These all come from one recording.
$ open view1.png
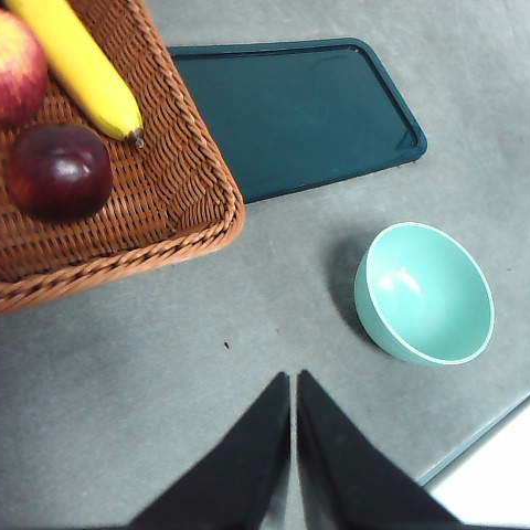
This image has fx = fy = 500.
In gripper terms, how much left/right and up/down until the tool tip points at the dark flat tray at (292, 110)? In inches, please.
Left by 0.1 inches, then up by 1.6 inches.
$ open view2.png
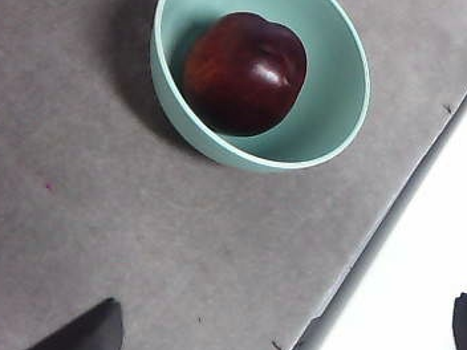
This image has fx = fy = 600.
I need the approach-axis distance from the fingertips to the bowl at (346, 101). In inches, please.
8.7 inches.
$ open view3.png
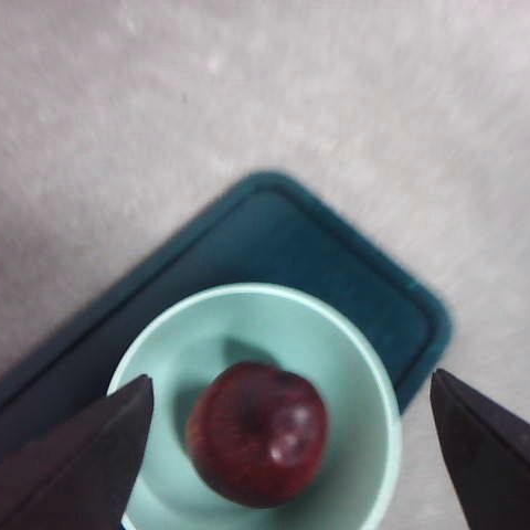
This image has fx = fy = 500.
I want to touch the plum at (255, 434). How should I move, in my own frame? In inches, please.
Left by 0.7 inches, then down by 2.6 inches, then forward by 2.5 inches.
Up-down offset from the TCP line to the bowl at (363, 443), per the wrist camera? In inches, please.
Down by 3.4 inches.
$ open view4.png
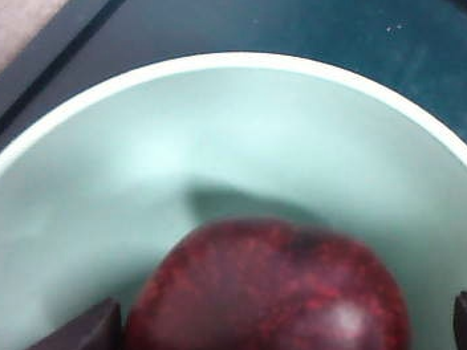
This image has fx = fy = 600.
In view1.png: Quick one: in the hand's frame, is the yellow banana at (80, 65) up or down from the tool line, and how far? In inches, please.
Up by 3.1 inches.
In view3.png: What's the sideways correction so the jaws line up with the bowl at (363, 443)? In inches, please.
Right by 1.2 inches.
